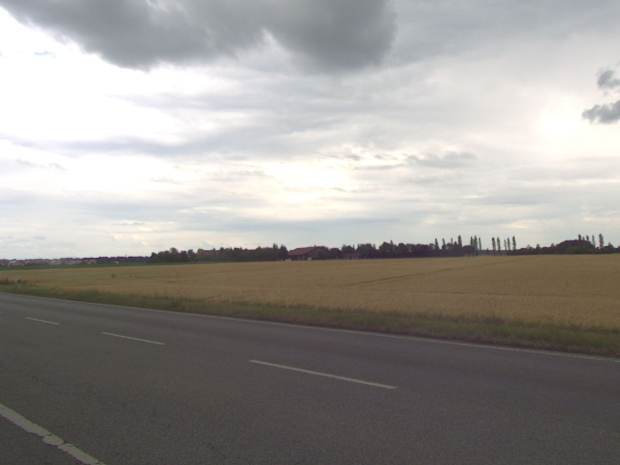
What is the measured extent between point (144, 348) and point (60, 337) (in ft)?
10.6

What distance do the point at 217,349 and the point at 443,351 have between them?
4.13m

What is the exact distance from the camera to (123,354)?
9.83 meters

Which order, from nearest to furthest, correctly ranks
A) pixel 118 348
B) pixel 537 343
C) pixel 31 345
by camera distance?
pixel 537 343 < pixel 118 348 < pixel 31 345

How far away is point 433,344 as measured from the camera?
10309 millimetres

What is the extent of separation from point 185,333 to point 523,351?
772cm

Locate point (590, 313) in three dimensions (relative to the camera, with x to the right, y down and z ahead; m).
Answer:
(7.79, 2.16, 14.42)

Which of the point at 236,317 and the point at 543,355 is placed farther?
the point at 236,317

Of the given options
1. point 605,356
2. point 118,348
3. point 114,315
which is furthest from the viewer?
point 114,315

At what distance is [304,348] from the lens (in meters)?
10.2

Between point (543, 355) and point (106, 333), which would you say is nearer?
point (543, 355)

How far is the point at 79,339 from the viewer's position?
40.5ft

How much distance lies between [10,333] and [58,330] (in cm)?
101

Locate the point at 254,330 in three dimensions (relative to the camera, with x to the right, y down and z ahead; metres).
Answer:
(-1.28, 2.27, 13.21)

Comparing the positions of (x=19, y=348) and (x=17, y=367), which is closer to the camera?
(x=17, y=367)

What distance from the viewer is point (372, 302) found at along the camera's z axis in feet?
67.3

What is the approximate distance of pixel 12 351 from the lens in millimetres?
10785

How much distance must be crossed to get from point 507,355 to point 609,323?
507 cm

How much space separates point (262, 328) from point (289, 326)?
75 centimetres

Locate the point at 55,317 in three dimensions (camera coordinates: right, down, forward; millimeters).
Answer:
(-8066, 2663, 18752)

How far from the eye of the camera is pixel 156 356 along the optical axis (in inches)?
383

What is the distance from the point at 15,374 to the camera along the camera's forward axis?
27.3 feet

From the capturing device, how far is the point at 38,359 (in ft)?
31.6
